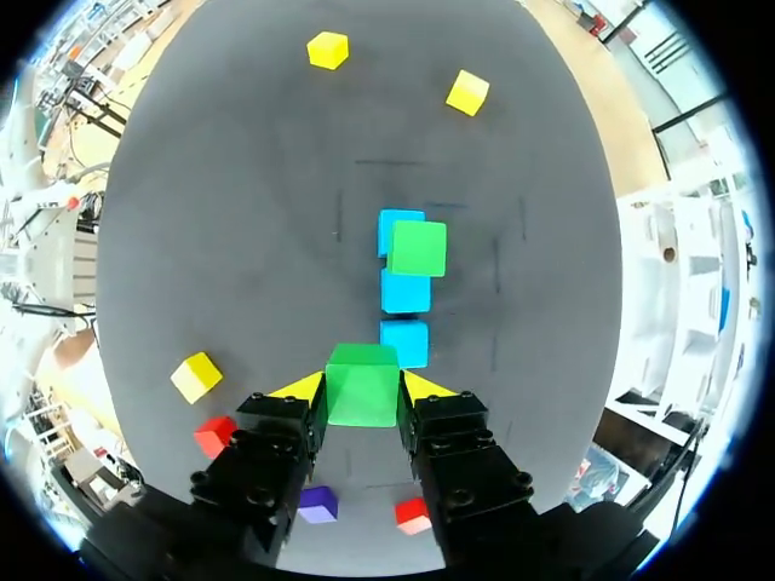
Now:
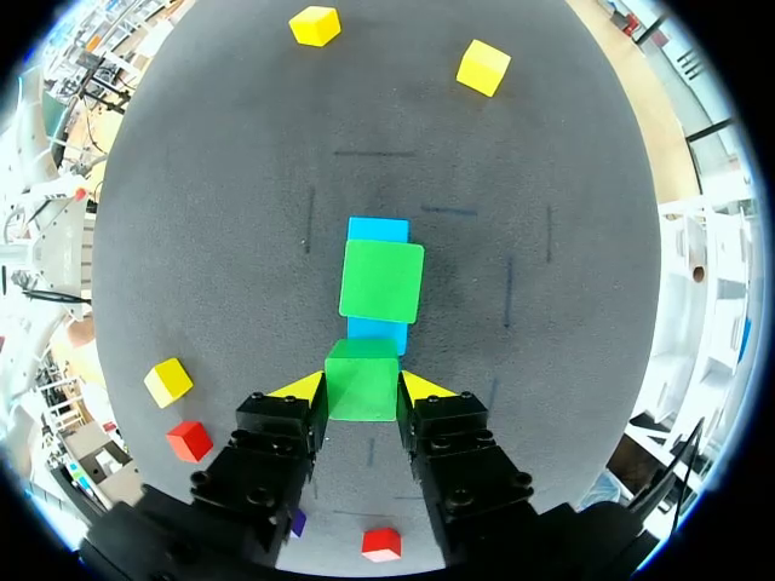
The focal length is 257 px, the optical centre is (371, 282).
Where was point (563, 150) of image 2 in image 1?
[532, 156]
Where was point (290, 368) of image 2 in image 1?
[321, 349]
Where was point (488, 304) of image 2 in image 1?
[482, 280]
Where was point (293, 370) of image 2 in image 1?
[325, 351]
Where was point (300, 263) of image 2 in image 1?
[328, 255]
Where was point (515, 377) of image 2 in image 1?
[509, 339]
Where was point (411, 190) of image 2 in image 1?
[416, 193]
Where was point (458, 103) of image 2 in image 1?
[448, 121]
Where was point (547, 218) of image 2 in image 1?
[522, 211]
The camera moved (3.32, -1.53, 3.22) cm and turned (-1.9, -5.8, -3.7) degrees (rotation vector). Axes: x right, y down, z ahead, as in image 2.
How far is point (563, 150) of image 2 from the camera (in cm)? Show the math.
In image 1: (532, 156)
Lens distortion: too large to triangulate
Depth ≈ 13.4 cm
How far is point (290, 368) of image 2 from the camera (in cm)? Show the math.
In image 1: (321, 349)
Lens distortion: too large to triangulate
Depth ≈ 16.1 cm
